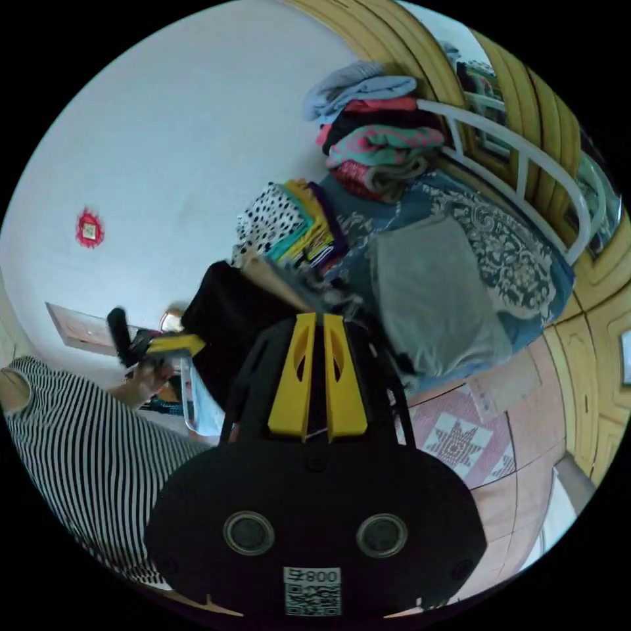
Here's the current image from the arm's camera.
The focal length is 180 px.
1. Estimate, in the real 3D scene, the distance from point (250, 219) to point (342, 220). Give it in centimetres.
About 36.4 centimetres.
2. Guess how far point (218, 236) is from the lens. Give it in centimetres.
92.7 centimetres from the camera.
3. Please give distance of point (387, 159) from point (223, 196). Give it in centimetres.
About 79.0 centimetres.
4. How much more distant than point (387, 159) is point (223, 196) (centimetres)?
Roughly 34.0 centimetres.
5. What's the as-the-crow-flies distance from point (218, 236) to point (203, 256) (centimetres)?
It comes to 18.2 centimetres.
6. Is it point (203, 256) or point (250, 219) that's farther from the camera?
Point (203, 256) is deeper.
